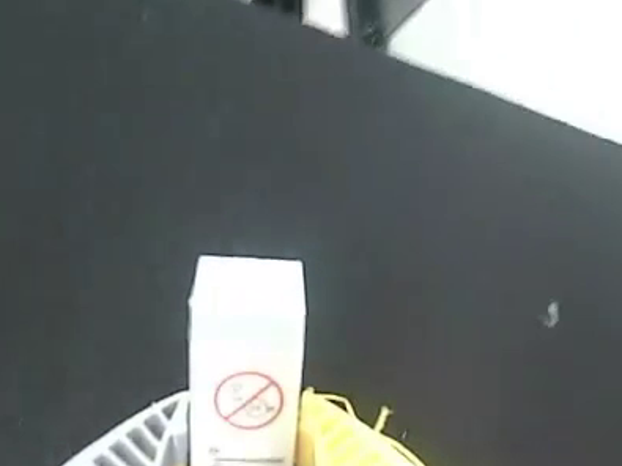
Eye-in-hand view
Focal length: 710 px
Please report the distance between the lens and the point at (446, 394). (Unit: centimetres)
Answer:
44.0 cm or so.
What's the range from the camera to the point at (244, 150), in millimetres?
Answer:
467 mm or so.
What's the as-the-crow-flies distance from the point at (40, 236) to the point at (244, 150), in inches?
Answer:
Just about 5.8 in.
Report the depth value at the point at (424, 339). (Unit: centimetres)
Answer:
45.4 cm or so.
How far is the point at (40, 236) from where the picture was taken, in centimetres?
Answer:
It's about 38.0 cm away.
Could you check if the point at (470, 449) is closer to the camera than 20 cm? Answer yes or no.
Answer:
no
